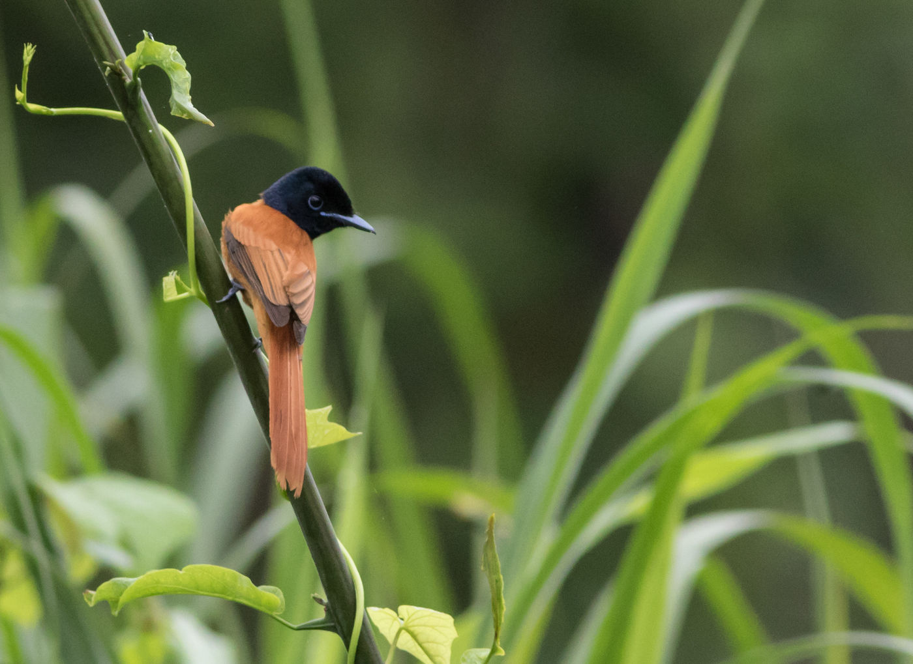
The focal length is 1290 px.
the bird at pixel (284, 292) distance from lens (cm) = 63.7
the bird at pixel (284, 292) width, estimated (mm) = 49
